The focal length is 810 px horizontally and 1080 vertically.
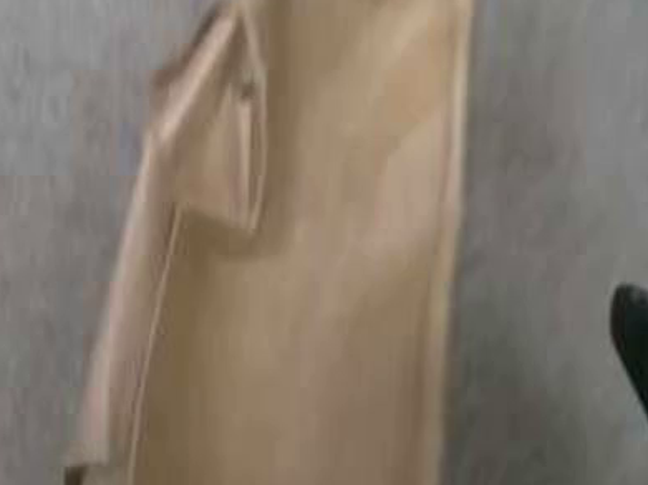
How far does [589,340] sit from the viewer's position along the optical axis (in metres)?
0.186

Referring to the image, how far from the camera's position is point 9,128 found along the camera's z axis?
0.169m

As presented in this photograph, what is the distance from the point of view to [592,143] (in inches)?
7.54

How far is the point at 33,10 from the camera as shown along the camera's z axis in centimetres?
17.2

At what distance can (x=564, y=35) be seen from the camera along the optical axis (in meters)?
0.193

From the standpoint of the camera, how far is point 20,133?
0.556 feet

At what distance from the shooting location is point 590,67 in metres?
0.193

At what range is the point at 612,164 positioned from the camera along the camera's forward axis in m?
0.192
